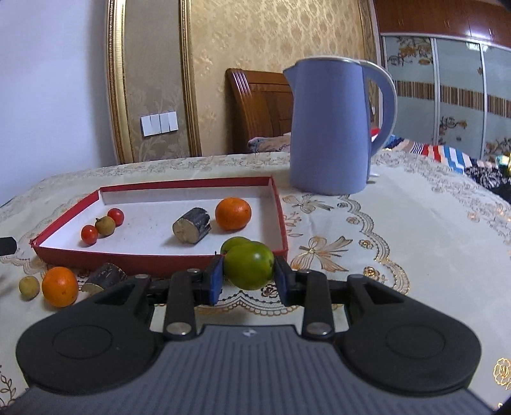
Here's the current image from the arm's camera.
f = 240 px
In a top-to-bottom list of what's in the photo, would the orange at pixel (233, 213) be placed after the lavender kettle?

Yes

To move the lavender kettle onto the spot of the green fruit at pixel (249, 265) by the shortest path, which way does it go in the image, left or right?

Left

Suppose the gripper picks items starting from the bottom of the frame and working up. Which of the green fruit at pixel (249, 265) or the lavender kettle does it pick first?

The green fruit

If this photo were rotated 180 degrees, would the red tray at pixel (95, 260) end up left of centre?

No

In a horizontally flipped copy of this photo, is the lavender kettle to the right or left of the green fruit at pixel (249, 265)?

Left

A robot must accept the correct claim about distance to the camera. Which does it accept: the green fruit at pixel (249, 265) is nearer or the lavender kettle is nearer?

The green fruit is nearer

